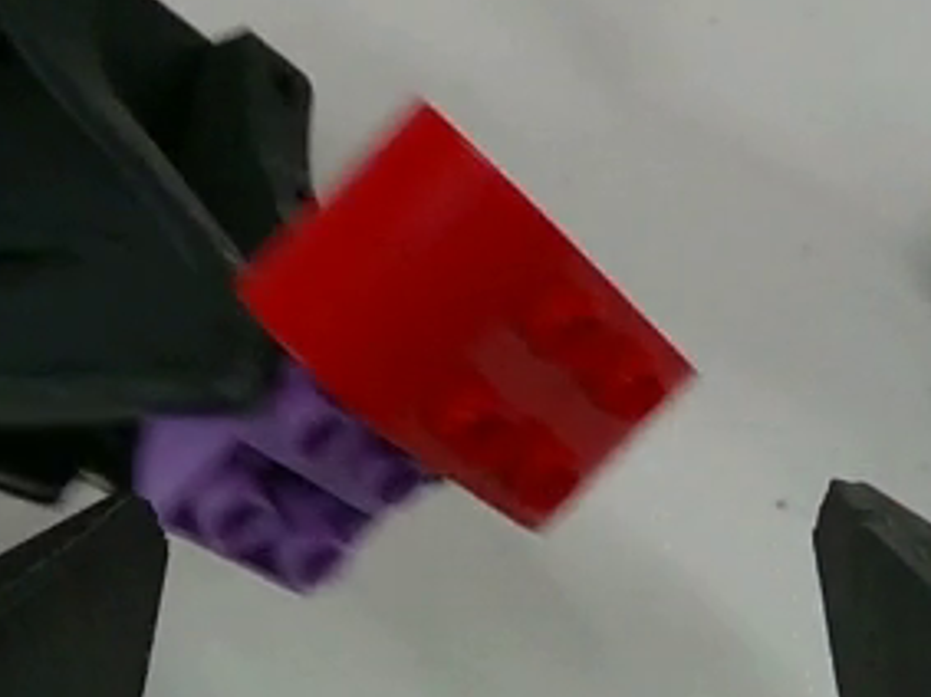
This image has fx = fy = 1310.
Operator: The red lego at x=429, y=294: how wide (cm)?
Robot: Around 3.1 cm
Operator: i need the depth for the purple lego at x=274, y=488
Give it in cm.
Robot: Around 17.7 cm
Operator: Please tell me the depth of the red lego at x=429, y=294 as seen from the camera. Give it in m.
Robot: Around 0.150 m
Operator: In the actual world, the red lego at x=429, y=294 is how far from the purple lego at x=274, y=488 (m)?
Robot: Around 0.044 m
